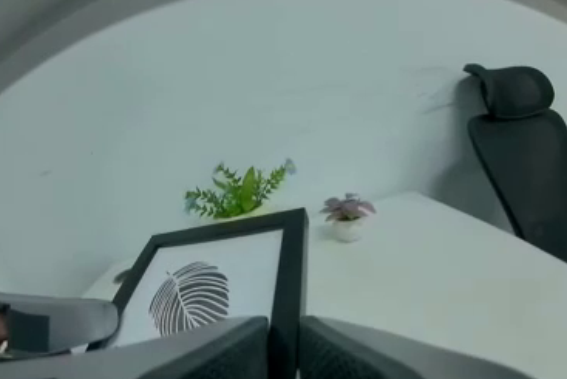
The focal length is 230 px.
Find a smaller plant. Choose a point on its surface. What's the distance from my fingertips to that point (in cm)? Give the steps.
Where the fingertips would meet: pixel (266, 311), depth ≈ 10.7 cm
Smaller plant: pixel (353, 208), depth ≈ 38.4 cm
Forward = object depth − fingertip depth = 38.4 − 10.7 = 27.7 cm
Right of the fingertips ≈ 12.9 cm
Down from the fingertips ≈ -4.2 cm
Straight-line distance = √(forward² + right² + down²) = √(27.7² + 12.9² + (-4.2)²) = 30.8 cm
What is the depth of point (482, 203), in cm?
63.5
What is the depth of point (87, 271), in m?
0.547
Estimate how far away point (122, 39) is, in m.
0.418
